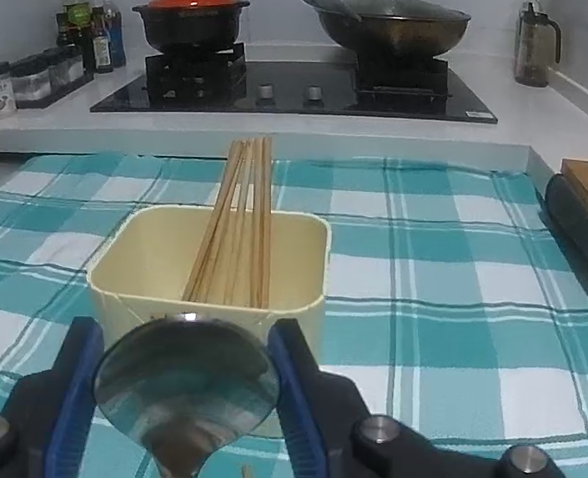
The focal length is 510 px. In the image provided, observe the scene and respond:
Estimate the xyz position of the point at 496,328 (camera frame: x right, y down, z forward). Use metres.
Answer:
(0.200, 0.088, 0.469)

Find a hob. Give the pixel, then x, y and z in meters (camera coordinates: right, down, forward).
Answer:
[292,97], at (0.002, -0.263, 0.937)

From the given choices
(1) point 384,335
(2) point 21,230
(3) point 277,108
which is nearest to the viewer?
(1) point 384,335

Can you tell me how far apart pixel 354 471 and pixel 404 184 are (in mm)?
684

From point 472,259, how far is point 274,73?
0.703 m

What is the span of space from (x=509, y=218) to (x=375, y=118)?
29.5 cm

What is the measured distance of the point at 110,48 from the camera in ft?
3.890

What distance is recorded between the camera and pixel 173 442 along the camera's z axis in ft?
0.360

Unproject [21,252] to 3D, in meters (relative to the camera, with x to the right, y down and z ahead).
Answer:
(-0.330, 0.021, 0.564)

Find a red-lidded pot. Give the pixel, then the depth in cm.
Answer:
(191, 17), 92.0 cm

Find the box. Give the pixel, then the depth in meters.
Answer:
[216, 276], 0.398 meters

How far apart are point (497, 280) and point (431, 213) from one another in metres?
0.162

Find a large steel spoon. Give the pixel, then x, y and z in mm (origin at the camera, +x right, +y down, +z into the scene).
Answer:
(188, 380), at (-22, 30, 105)

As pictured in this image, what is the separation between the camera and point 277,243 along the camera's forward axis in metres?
0.415

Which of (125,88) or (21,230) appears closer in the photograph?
(21,230)

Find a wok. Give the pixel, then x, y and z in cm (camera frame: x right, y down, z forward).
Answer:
(392,25), at (18.8, -36.8, 84.5)

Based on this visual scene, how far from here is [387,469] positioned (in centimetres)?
7.8

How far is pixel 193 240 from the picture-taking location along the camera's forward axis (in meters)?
0.422

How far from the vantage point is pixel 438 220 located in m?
0.649

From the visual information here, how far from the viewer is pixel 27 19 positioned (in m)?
0.984

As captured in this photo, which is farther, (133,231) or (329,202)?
(329,202)

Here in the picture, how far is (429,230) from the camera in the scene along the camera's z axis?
62.7cm
